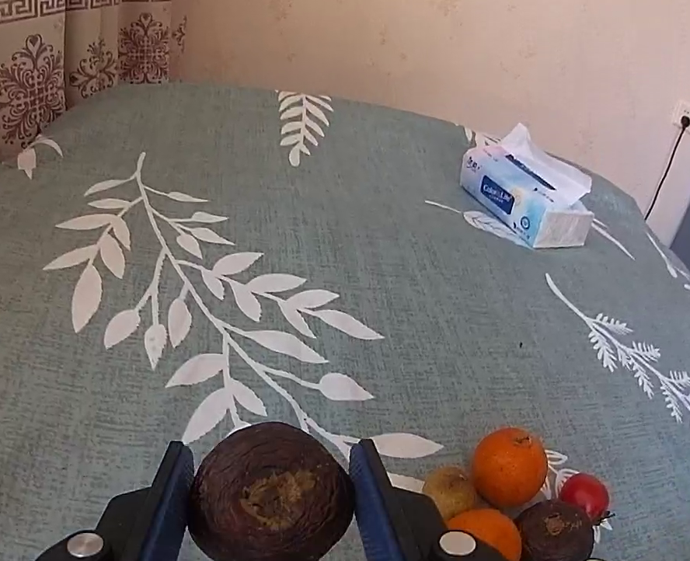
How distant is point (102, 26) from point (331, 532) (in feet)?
2.17

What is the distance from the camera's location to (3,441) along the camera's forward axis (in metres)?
0.16

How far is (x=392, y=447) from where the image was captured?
225 mm

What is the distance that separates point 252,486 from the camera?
3.96 inches

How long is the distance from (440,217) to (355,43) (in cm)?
84.2

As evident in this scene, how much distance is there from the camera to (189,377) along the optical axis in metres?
0.23

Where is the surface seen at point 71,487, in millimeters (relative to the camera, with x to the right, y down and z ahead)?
(-111, 85, 160)

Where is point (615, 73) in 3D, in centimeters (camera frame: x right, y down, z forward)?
(81.1, -61.9, 115.5)

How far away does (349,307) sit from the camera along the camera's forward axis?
0.30 metres

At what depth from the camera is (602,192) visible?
0.61 m

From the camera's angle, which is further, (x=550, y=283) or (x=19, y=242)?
(x=550, y=283)

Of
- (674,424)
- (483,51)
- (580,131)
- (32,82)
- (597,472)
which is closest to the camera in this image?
(597,472)

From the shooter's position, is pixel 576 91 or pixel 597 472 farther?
pixel 576 91

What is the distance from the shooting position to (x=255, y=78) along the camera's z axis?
3.621ft

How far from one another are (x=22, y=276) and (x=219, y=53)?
3.266 feet

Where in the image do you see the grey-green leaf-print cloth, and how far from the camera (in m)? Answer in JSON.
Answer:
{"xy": [199, 300], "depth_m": 0.274}

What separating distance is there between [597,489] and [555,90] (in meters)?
1.26

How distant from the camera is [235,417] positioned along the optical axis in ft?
0.71
